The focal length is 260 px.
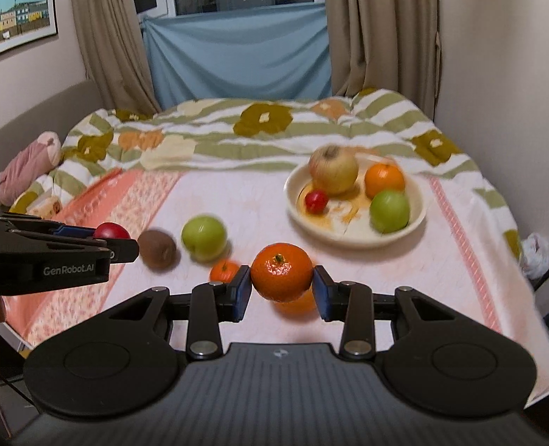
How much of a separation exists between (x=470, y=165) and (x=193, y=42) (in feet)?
5.193

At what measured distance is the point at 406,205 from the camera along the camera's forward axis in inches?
11.22

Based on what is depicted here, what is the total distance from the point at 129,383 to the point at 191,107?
56.86 inches

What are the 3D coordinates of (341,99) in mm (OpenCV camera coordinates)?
(346, -638, 1223)

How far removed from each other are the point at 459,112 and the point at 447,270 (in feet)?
3.852

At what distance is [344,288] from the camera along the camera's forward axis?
0.102 m

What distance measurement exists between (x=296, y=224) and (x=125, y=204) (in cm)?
31.2

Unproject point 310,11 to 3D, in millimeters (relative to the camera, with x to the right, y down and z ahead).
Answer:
(198, -1189, 1115)

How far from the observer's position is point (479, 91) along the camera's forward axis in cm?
77.1

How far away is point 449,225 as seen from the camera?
31.5cm

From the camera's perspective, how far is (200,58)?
1.340 meters

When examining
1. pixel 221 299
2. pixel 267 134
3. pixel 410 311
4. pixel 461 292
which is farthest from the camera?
pixel 267 134

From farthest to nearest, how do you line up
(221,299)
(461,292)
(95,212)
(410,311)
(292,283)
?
(95,212)
(461,292)
(292,283)
(221,299)
(410,311)

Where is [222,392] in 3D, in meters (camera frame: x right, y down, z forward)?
(-0.011, 0.034, 0.044)

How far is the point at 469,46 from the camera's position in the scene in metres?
0.723

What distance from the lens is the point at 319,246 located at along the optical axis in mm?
314

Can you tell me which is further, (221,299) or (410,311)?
(221,299)

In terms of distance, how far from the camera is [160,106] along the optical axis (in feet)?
5.047

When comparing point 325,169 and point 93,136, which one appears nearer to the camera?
point 325,169

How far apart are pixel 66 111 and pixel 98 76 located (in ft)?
1.330

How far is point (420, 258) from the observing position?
282mm

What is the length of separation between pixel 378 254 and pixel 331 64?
4.163 feet

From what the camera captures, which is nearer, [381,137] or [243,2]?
[381,137]
